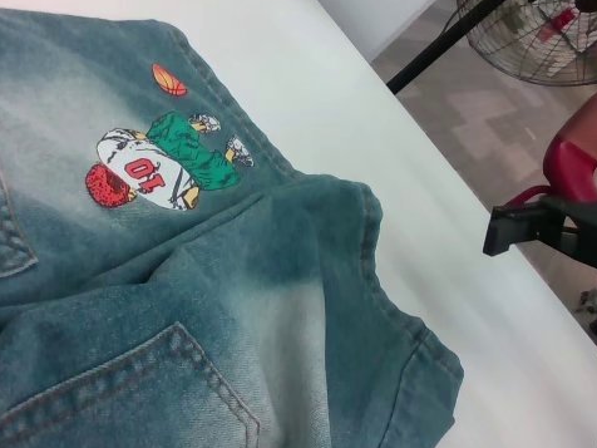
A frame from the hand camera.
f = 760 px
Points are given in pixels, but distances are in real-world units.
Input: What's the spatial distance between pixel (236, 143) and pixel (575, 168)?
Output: Straight line: 128.4 cm.
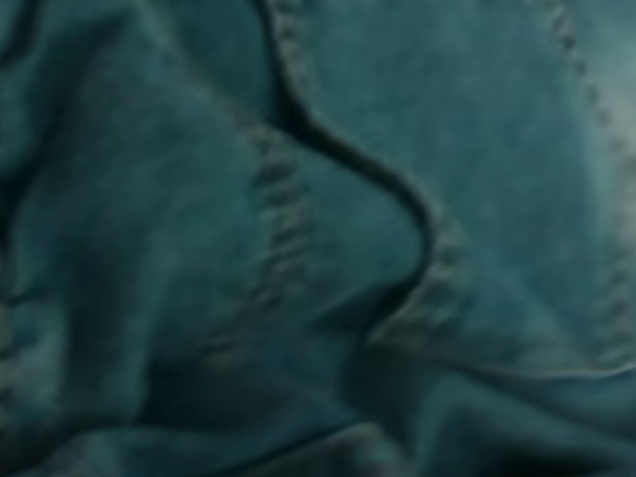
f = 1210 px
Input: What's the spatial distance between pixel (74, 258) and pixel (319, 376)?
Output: Straight line: 6.6 cm.
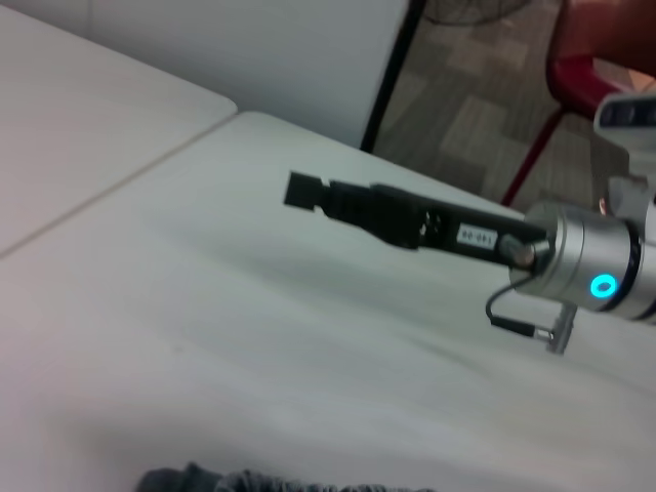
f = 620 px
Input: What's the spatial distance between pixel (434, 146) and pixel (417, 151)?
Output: Straight line: 12.0 cm.
